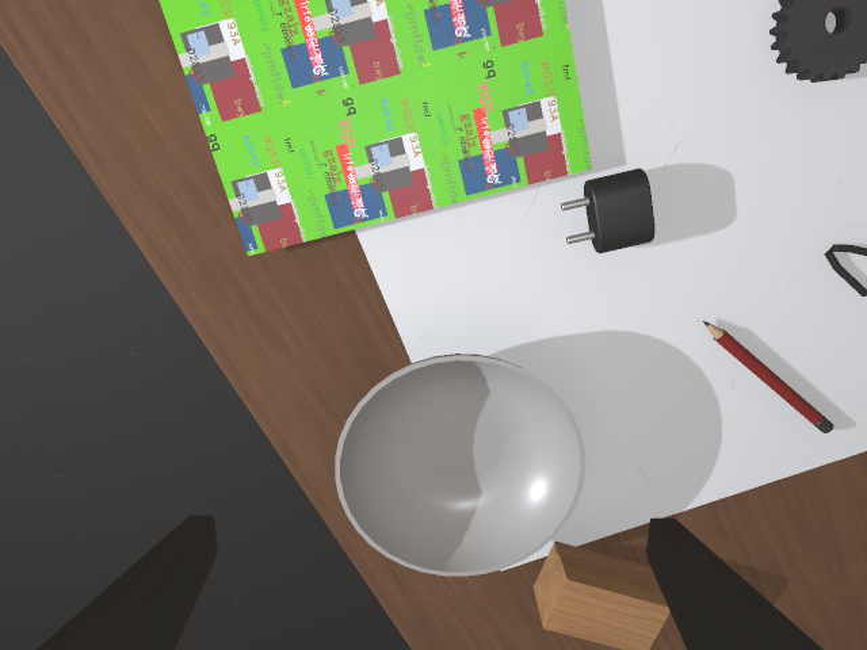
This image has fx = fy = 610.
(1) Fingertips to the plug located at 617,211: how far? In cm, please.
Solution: 23.3 cm
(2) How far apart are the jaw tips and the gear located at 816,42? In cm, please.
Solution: 32.2 cm
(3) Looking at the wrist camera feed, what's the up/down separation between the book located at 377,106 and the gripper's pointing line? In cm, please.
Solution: 10.9 cm up
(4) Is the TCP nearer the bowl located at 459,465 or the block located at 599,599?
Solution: the bowl
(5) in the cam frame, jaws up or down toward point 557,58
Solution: up
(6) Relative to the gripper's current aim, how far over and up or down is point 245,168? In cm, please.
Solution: 10.1 cm left / 7.8 cm up
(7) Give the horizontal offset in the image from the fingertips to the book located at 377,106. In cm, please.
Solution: 2.9 cm left
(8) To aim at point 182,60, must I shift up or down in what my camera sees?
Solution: up
